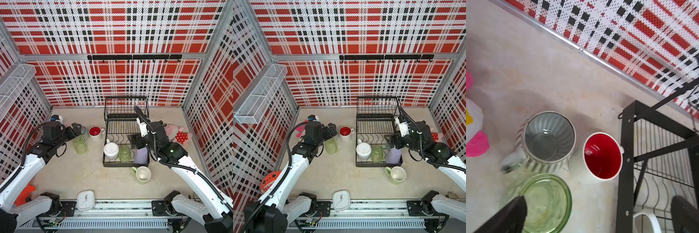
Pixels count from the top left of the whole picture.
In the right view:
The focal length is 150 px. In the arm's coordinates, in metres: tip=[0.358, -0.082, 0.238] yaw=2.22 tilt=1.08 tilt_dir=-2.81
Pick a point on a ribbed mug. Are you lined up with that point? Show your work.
Ribbed mug: pixel (549, 136)
Where the gripper would land if lowered vertically: (555, 208)
Error right in the image ≈ 0.004 m
Error up in the image ≈ 0.118 m
Image right, in the arm's axes = (cos(yaw), sin(yaw)) = (cos(2.22), sin(2.22)) = (-0.605, 0.797)
Image up, in the arm's axes = (-sin(yaw), cos(yaw)) = (-0.797, -0.605)
Move = error right * image right + error up * image up = 0.004 * (-0.605, 0.797) + 0.118 * (-0.797, -0.605) = (-0.096, -0.068) m
New position = tip + move = (0.358, -0.082) + (-0.096, -0.068) = (0.262, -0.150) m
Distance to move = sqrt((-0.096)^2 + (-0.068)^2) = 0.118 m
Lined up (within 0.02 m)? 0.118 >= 0.02, so no
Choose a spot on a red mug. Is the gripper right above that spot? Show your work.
Red mug: pixel (602, 155)
Where the gripper would land if lowered vertically: (555, 208)
Error right in the image ≈ 0.120 m
Error up in the image ≈ 0.097 m
Image right, in the arm's axes = (cos(yaw), sin(yaw)) = (cos(2.22), sin(2.22)) = (-0.605, 0.797)
Image up, in the arm's axes = (-sin(yaw), cos(yaw)) = (-0.797, -0.605)
Move = error right * image right + error up * image up = 0.120 * (-0.605, 0.797) + 0.097 * (-0.797, -0.605) = (-0.150, 0.037) m
New position = tip + move = (0.358, -0.082) + (-0.150, 0.037) = (0.208, -0.045) m
Distance to move = sqrt((-0.150)^2 + 0.037^2) = 0.154 m
Lined up (within 0.02 m)? 0.154 >= 0.02, so no
